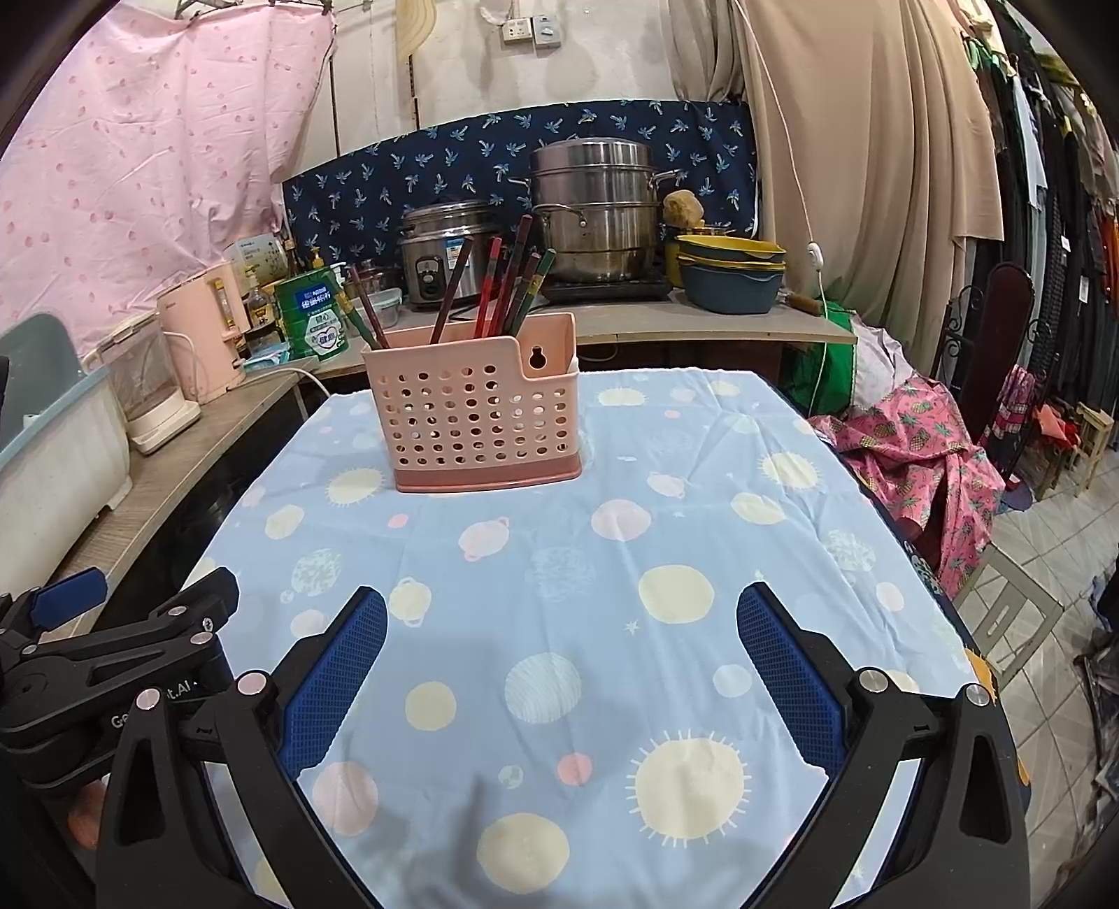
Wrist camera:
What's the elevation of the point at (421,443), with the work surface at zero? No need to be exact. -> about 0.05m
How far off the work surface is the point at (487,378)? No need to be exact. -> about 0.11m
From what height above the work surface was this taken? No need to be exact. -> about 0.24m
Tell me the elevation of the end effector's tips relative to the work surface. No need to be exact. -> about 0.14m
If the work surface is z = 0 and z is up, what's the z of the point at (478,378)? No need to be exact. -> about 0.11m
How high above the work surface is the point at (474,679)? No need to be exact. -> about 0.00m
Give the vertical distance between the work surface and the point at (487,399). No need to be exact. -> about 0.09m
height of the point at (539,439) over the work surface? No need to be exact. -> about 0.04m
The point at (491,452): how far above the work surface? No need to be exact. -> about 0.03m
